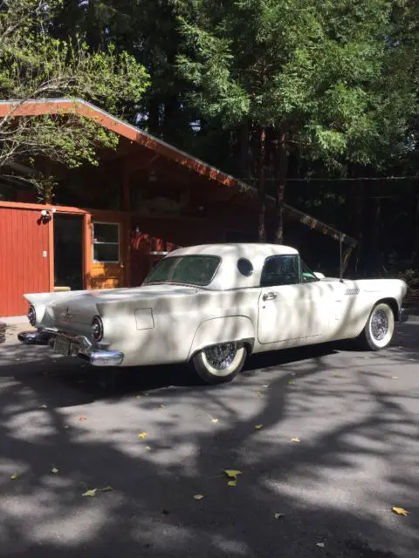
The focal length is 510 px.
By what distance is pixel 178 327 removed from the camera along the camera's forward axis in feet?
17.8

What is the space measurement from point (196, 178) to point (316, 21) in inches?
201

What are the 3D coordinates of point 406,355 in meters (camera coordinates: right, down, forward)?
(3.02, 1.17, 7.88)

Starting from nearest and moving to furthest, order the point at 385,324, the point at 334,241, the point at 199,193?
1. the point at 385,324
2. the point at 199,193
3. the point at 334,241

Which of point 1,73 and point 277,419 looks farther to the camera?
point 1,73

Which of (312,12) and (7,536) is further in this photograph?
(312,12)

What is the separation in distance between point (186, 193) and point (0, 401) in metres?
10.6

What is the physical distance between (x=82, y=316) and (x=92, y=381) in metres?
1.27

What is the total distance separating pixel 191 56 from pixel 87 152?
10.2m

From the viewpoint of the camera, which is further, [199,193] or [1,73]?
[199,193]

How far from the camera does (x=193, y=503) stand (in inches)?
126

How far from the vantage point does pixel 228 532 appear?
113 inches

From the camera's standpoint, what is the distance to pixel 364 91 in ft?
41.9

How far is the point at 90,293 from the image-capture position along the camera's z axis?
6.30 meters

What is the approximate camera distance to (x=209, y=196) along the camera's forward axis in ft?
50.5

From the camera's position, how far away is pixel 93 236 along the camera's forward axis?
13016mm

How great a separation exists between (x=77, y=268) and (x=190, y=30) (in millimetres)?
7965

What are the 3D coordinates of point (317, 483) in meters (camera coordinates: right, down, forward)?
(0.73, 1.38, 3.48)

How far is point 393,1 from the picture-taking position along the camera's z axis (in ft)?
50.4

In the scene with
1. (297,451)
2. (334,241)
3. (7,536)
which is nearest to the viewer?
(7,536)

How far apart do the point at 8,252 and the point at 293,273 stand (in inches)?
278

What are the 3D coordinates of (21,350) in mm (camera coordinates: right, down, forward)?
(-3107, 1175, 8492)

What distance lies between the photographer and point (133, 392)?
5832mm
